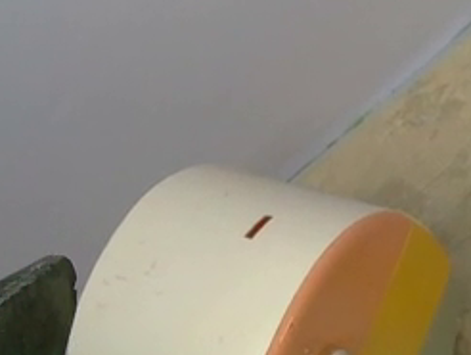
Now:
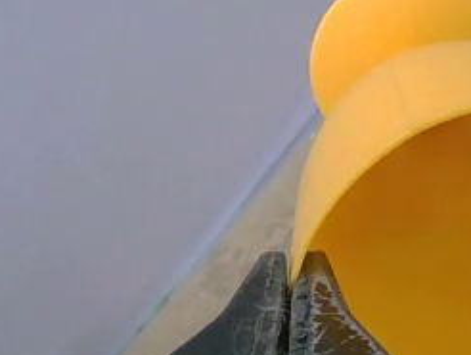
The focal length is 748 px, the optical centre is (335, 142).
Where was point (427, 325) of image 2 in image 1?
out of view
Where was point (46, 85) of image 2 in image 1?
out of view
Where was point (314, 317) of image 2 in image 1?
on the gripper
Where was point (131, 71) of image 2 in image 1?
out of view
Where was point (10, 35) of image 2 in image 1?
out of view
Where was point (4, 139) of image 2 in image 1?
out of view
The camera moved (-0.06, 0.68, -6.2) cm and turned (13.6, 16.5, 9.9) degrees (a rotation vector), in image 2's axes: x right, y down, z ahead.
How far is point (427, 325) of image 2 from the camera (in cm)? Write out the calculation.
Match in image 1: out of view, so can't triangulate
Depth by eye ≈ 18.9 cm
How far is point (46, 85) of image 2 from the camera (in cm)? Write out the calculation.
Match in image 1: out of view, so can't triangulate
Depth by eye ≈ 64.2 cm
